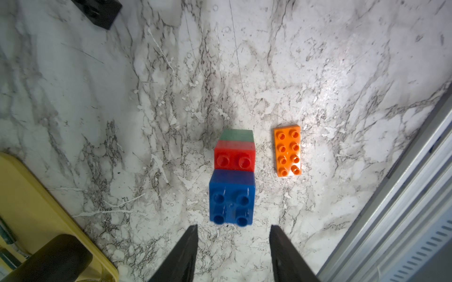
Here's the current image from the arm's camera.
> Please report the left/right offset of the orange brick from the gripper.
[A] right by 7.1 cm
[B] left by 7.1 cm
[A] right by 7.1 cm
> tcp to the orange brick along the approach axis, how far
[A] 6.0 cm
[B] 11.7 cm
[B] 11.7 cm
